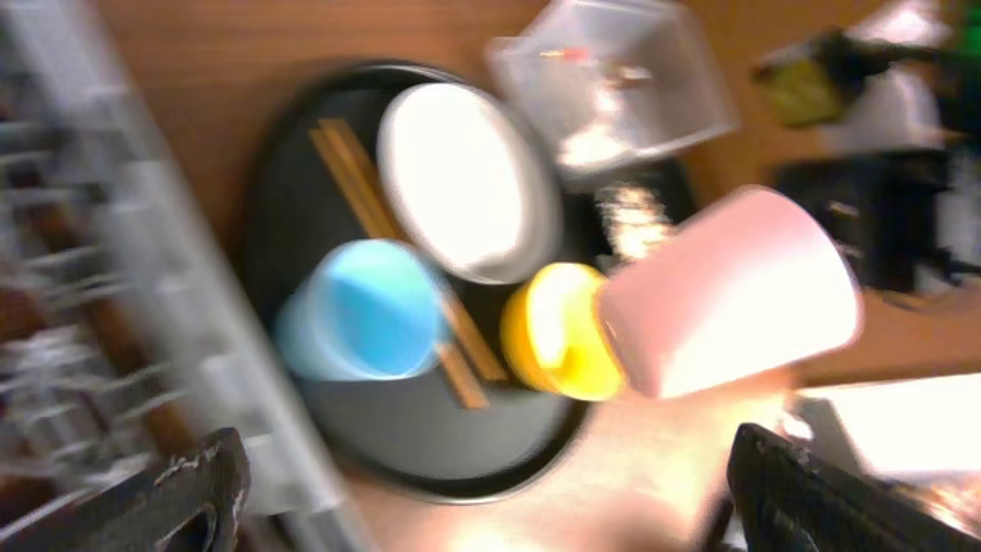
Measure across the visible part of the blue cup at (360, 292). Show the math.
Real span: about 7.2 cm
Opposite edges: (360, 241), (360, 379)
Span in pixels = 379 - 241 = 138 px
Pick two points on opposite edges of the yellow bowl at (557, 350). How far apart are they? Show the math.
Real span: about 10.9 cm
Opposite edges: (544, 269), (570, 397)
Span in pixels = sqrt((570 - 544)^2 + (397 - 269)^2) = 131 px
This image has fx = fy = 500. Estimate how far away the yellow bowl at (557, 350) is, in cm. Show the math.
Distance from the camera = focal length * real span / span in pixels = 500 * 10.9 / 131 = 41.6 cm
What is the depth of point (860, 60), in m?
0.24
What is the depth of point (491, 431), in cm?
39.6
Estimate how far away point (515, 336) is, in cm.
42.0
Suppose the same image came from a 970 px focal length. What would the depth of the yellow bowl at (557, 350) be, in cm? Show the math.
Distance from the camera = focal length * real span / span in pixels = 970 * 10.9 / 131 = 80.7 cm
